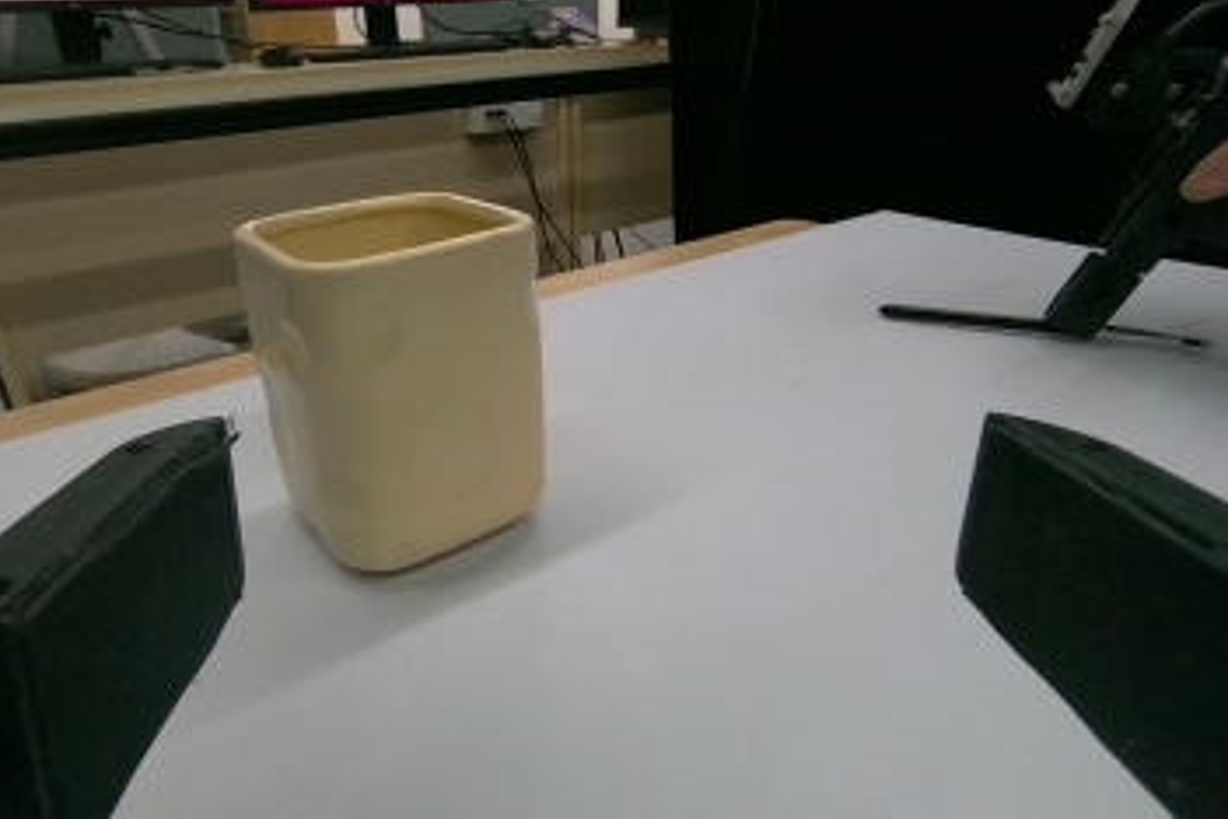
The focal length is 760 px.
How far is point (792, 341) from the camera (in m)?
0.42
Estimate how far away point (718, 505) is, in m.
0.28
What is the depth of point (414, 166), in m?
1.54
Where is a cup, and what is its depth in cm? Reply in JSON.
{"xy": [386, 281], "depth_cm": 21.1}
